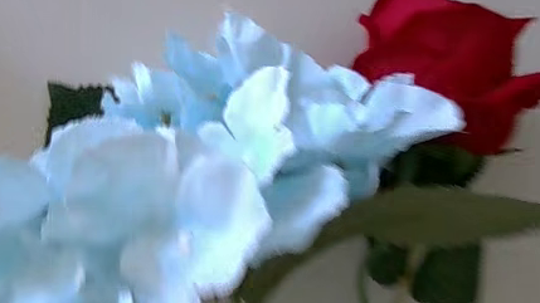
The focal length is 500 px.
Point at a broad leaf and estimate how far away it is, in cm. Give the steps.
Location: (439, 278)
Edges: (415, 273), (478, 277)
Apparent size = sqrt((478 - 415)^2 + (277 - 273)^2) = 63 px
Actual size: about 2.6 cm
Distance = focal length * actual size / apparent size = 500 * 2.6 / 63 = 20.6 cm
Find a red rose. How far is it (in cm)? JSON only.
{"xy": [467, 54], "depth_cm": 18.6}
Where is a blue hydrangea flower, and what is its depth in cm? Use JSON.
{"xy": [102, 250], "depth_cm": 13.6}
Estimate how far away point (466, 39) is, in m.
0.186
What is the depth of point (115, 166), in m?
0.128
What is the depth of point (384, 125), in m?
0.158
